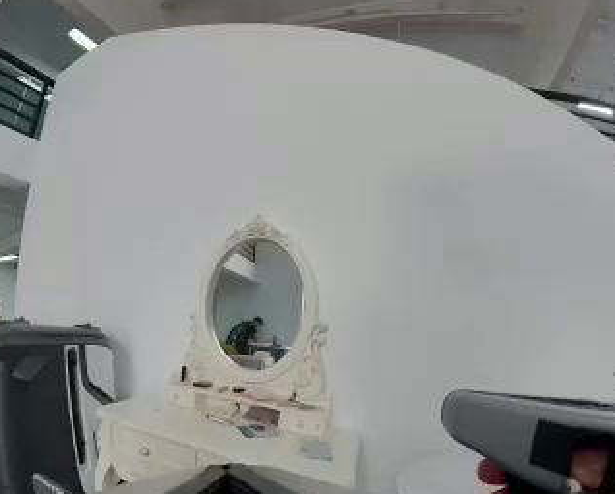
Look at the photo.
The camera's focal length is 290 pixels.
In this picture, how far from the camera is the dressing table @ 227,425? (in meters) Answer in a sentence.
I'd say 0.90m.
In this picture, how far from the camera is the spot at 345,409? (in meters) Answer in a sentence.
I'd say 1.03m.
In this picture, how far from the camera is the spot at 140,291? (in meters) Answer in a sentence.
I'd say 1.35m.
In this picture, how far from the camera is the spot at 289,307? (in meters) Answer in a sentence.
I'd say 1.20m.
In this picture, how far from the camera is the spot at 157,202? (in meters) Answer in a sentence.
I'd say 1.46m.
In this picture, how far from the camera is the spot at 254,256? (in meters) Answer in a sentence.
I'd say 1.28m.
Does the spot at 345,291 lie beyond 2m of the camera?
no
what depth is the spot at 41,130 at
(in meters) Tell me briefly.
Somewhere near 2.08m.
